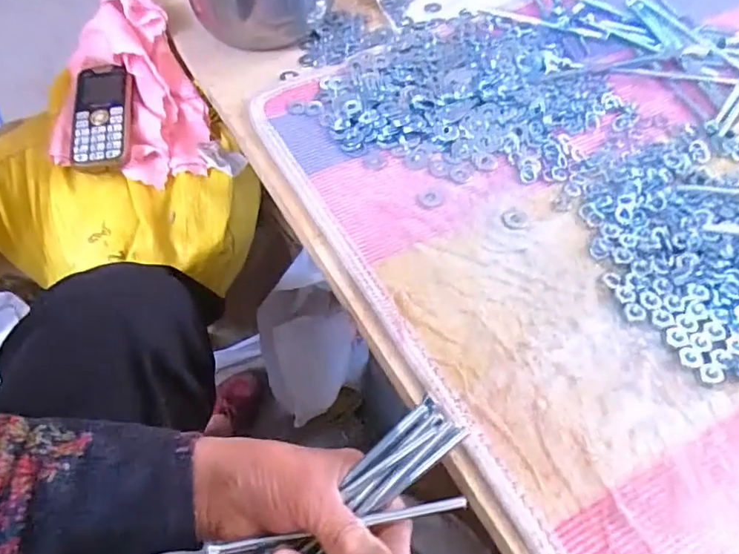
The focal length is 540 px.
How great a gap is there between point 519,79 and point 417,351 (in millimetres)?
304

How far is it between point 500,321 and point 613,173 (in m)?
0.18

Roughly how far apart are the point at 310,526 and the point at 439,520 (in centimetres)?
41.1

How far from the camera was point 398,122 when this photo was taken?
483 mm

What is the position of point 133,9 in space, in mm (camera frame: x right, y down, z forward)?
(-238, -269, 525)

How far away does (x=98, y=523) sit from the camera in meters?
0.31

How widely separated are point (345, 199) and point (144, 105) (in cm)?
26.4

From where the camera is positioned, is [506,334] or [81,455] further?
[506,334]

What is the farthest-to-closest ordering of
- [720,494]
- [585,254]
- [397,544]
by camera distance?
[585,254]
[720,494]
[397,544]

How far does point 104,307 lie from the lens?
0.40m

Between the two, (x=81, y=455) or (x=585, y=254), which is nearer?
(x=81, y=455)

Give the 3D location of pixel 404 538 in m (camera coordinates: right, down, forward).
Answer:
(0.018, 0.143, 0.298)

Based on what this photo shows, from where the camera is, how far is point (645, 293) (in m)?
0.40

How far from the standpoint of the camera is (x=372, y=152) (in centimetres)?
47.3

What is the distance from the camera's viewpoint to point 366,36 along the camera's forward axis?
1.931ft

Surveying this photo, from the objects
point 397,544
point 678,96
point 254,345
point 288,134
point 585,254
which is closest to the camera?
point 397,544

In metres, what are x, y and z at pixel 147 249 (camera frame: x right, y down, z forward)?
(-0.218, -0.027, 0.510)

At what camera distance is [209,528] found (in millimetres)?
306

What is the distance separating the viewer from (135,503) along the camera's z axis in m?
0.31

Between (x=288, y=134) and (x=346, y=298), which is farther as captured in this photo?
(x=288, y=134)

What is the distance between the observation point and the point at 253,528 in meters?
0.30

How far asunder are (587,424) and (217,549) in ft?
0.76

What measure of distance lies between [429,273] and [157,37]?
382mm
